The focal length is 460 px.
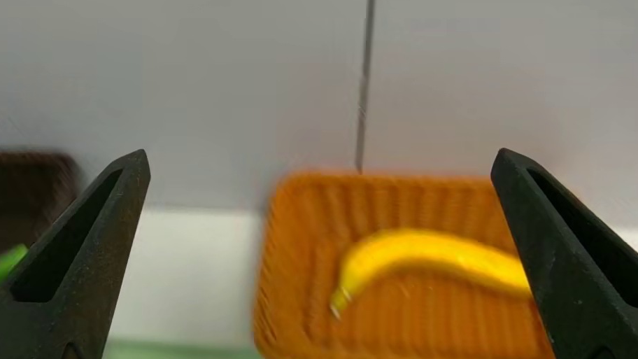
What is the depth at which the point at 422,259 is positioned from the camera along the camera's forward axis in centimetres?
46.9

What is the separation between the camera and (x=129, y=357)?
43.8 cm

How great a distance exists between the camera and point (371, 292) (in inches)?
18.77

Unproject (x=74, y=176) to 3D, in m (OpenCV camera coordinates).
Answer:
(-0.260, -0.003, 0.460)

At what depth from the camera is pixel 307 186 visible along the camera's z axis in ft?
1.571

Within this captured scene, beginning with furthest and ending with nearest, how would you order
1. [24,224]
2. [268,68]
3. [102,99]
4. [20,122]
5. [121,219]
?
[24,224], [20,122], [102,99], [268,68], [121,219]

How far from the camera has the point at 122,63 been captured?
38.1cm

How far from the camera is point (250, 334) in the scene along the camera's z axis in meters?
0.457

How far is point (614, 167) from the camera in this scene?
462 millimetres

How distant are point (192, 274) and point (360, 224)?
7.73 inches

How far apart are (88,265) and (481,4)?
325 millimetres

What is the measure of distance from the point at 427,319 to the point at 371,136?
0.191 metres

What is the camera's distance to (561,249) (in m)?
0.090

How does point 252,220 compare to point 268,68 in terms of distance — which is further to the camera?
point 252,220

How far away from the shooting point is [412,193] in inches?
18.79

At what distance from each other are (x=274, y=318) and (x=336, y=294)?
0.093 m

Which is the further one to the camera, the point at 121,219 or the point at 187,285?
the point at 187,285

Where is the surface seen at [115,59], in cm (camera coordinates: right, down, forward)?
(-17.6, -10.3, 37.8)

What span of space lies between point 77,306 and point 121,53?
0.350 metres

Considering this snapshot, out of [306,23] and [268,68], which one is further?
[268,68]

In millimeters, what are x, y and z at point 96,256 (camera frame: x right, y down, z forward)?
(-41, 14, 80)

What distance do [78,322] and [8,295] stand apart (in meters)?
0.012

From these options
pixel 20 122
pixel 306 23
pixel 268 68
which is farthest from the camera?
pixel 20 122
